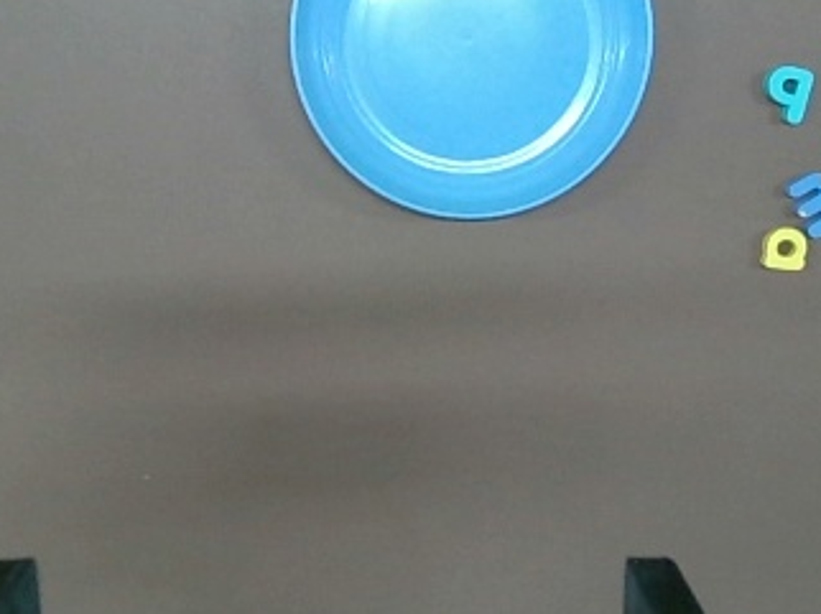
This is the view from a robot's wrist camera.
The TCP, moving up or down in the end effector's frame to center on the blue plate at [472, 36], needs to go 12.3 centimetres up.
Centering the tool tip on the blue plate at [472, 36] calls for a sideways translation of 5.1 centimetres to the right.
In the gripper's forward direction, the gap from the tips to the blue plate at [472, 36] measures 40.0 centimetres.
